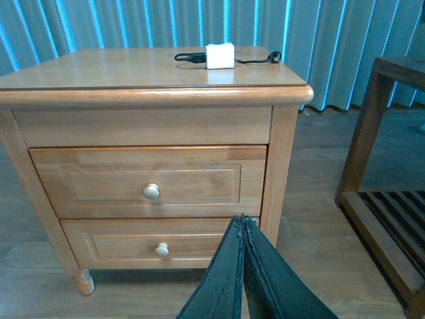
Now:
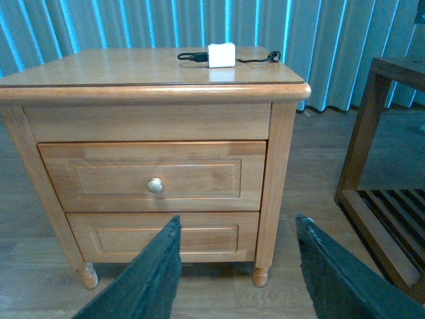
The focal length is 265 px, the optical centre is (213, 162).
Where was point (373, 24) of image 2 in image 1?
[373, 23]
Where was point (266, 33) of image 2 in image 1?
[265, 32]
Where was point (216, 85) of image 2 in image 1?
[214, 88]
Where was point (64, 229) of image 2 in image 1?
[58, 236]
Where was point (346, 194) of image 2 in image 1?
[347, 196]
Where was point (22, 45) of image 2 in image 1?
[18, 44]
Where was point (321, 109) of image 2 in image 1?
[321, 109]
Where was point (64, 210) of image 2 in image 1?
[57, 216]
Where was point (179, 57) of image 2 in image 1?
[176, 58]
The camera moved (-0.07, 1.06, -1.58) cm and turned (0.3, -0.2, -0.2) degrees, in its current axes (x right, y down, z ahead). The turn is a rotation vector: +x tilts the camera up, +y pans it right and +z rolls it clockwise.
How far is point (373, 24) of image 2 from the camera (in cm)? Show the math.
Same point in image 1: (373, 23)
Lens distortion: small
Without the rotation = (373, 23) rotated by (-0.3, 0.2, 0.2) degrees = (374, 25)
Disparity in x = 374 - 373 = 1 px, too small to triangulate
Estimated depth ≈ 130.9 cm
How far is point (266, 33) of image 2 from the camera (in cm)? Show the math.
Same point in image 1: (265, 32)
Lens distortion: small
Without the rotation = (265, 32) rotated by (-0.3, 0.2, 0.2) degrees = (266, 34)
Disparity in y = 34 - 33 = 1 px, too small to triangulate
Estimated depth ≈ 136.4 cm
